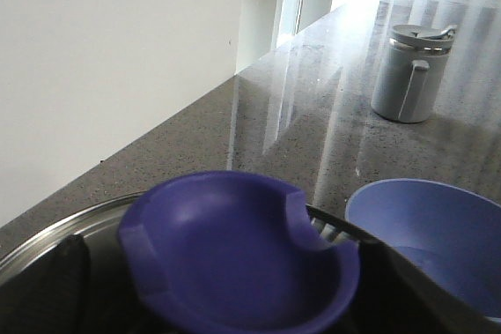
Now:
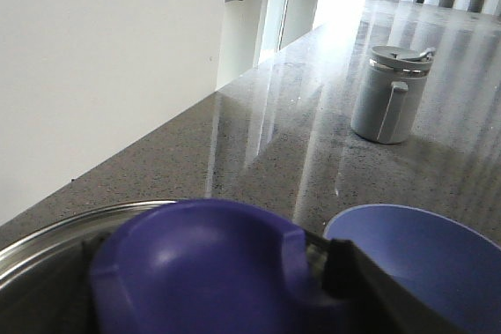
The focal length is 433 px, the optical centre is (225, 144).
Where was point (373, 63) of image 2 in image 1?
[393, 42]
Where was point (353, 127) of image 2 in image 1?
[374, 107]
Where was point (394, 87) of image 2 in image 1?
[414, 66]
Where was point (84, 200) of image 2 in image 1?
[114, 180]
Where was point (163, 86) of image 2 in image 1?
[184, 70]
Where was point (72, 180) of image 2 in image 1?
[101, 161]
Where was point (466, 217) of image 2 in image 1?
[488, 193]
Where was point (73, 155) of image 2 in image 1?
[101, 138]
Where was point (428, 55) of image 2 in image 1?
[449, 33]
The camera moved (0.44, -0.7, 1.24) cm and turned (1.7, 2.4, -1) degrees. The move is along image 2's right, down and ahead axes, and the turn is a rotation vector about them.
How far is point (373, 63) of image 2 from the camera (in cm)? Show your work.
Same point in image 1: (393, 42)
Lens distortion: small
Corrected for the turn = (393, 42) rotated by (-1.7, -2.4, 1) degrees = (373, 60)
Shift in y = 60 − 63 = -3 px, too small to triangulate
Depth ≈ 60.8 cm
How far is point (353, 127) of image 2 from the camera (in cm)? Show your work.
Same point in image 1: (374, 107)
Lens distortion: small
Corrected for the turn = (374, 107) rotated by (-1.7, -2.4, 1) degrees = (354, 123)
Shift in y = 123 − 127 = -4 px, too small to triangulate
Depth ≈ 65.9 cm
